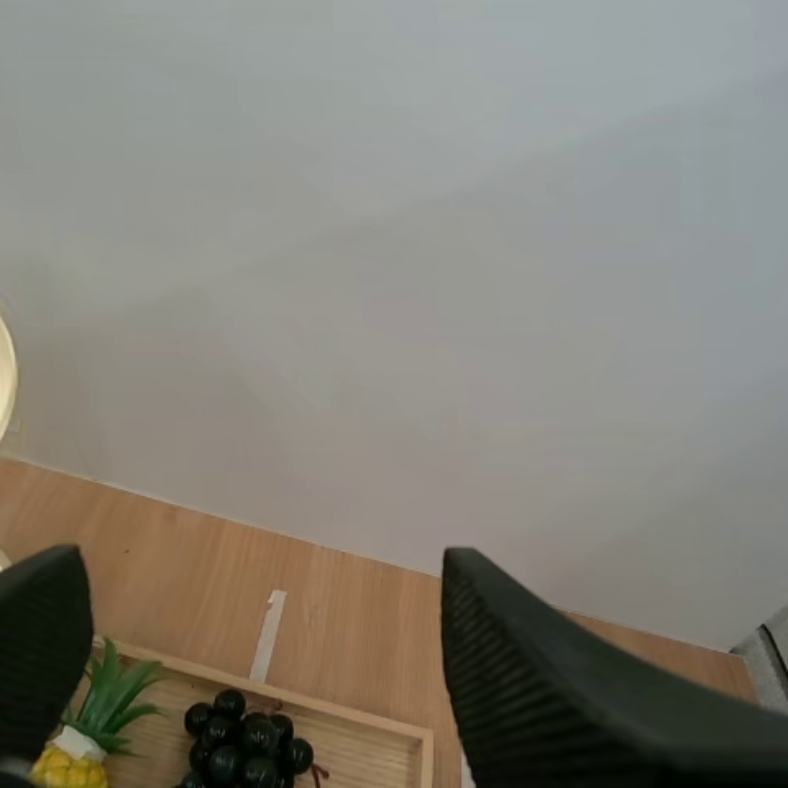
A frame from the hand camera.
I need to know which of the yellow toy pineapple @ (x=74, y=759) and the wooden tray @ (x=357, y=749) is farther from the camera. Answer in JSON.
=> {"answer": "wooden tray"}
